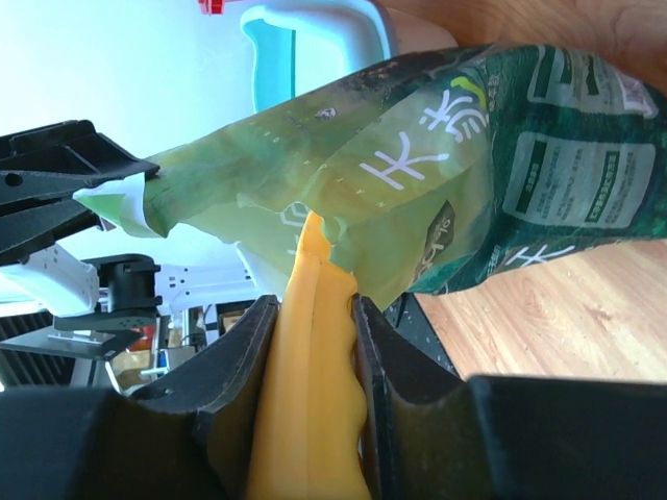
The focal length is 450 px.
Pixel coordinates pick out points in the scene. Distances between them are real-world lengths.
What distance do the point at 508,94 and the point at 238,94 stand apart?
2.251 feet

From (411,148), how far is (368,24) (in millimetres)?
264

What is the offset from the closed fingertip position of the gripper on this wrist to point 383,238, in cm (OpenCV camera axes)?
(3.1, -2.1, 1.3)

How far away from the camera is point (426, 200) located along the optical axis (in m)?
0.171

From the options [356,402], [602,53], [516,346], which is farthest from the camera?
[516,346]

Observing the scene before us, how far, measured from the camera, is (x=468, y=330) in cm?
48.2

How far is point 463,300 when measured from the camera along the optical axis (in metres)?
0.486

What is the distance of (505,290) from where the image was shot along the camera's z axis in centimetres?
41.1

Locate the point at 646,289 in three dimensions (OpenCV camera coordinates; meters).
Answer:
(0.186, 0.023, 0.273)

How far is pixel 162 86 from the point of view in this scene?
76.1 cm

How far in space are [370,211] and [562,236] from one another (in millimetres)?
124

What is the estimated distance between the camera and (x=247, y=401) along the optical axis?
0.080 meters

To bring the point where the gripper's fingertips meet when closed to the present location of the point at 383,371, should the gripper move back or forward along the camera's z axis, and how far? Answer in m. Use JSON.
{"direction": "back", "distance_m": 0.068}

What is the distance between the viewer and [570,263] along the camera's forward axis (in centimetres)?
33.1

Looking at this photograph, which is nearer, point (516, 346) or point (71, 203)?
point (71, 203)

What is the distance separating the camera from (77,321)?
56.6 centimetres

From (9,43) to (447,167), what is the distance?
791 mm

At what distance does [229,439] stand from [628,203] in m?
0.235

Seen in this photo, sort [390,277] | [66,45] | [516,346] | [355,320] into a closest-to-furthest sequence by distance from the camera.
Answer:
[355,320]
[390,277]
[516,346]
[66,45]

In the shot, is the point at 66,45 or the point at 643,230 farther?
the point at 66,45

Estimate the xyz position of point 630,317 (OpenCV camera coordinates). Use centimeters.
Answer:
(18.5, 4.2, 28.6)

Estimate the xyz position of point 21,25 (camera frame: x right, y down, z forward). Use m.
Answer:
(-0.480, -0.345, 0.656)

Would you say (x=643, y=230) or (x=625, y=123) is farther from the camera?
(x=643, y=230)

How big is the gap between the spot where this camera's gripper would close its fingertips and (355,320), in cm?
3.7

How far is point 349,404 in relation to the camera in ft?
0.300

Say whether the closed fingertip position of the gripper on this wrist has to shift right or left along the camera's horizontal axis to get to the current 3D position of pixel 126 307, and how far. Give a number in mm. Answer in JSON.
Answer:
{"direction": "left", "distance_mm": 265}

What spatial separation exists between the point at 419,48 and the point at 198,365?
1.261ft
